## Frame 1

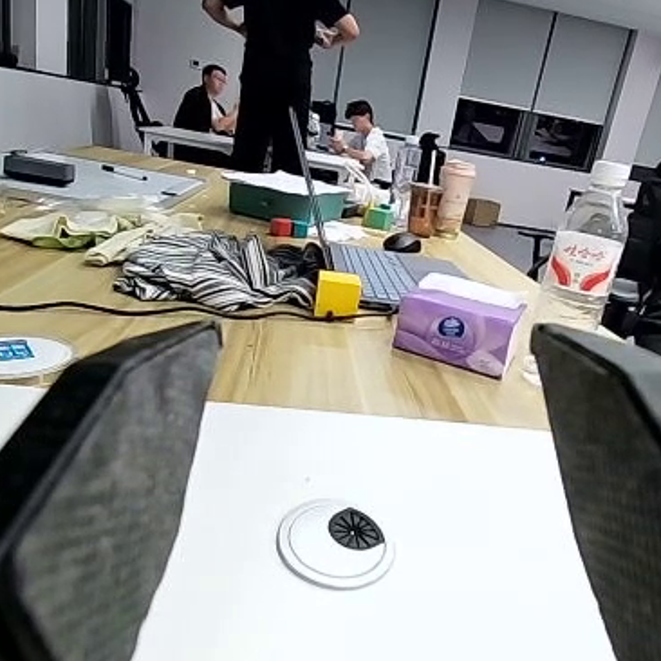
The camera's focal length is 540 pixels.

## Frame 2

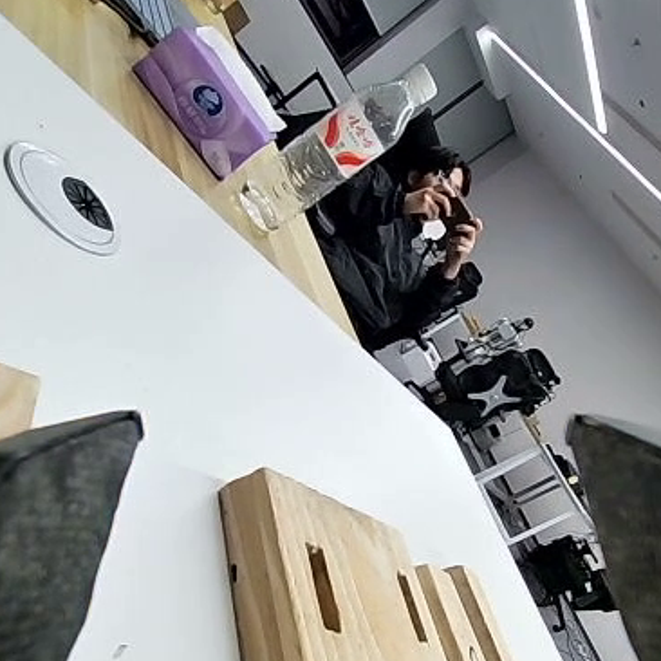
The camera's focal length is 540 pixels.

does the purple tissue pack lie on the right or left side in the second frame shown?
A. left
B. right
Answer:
A. left
